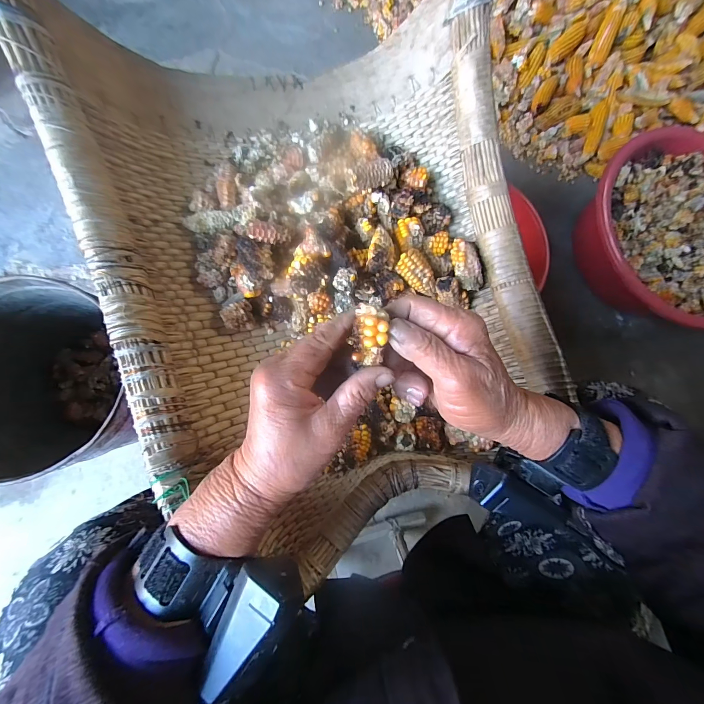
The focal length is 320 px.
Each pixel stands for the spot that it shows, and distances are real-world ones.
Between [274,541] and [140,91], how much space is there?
1.513ft

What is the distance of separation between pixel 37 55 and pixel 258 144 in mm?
186

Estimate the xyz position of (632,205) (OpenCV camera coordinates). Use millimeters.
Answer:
(607, -317, 699)

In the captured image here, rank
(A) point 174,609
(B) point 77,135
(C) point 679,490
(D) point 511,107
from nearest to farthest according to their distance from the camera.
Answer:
1. (A) point 174,609
2. (C) point 679,490
3. (B) point 77,135
4. (D) point 511,107

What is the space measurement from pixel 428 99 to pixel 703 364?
38.40 inches

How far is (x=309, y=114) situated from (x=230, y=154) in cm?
11.2

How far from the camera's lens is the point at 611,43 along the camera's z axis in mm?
861

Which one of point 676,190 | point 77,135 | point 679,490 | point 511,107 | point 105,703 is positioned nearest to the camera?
point 105,703

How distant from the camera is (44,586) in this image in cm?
21.7

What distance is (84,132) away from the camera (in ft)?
0.895

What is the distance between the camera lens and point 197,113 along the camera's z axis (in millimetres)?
360

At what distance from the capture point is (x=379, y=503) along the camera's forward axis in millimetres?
275

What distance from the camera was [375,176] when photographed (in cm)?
34.3

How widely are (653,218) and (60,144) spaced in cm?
98.9

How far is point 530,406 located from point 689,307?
0.791 metres

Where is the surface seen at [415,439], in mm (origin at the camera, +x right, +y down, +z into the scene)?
(68, 94, 345)

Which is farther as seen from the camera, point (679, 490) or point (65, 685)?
point (679, 490)

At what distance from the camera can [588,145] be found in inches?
33.30

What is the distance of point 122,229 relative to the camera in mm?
282

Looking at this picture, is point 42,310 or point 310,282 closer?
point 310,282

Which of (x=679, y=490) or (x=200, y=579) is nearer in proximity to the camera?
(x=200, y=579)

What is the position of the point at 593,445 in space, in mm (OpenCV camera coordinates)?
(151, 58, 202)

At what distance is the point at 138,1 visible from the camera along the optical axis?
0.757 m
